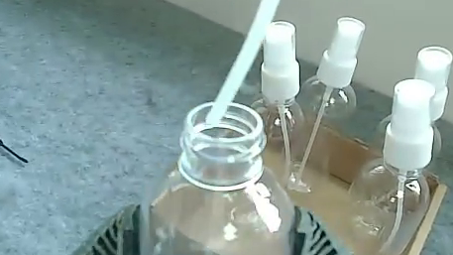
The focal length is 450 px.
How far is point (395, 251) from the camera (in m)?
0.266
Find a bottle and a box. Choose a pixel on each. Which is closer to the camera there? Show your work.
Bottle: pixel (217, 218), depth ≈ 11.1 cm
Box: pixel (328, 201), depth ≈ 35.1 cm
Comparison: 11.1 < 35.1
Answer: bottle
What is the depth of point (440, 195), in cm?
31.4
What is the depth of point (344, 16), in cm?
48.4
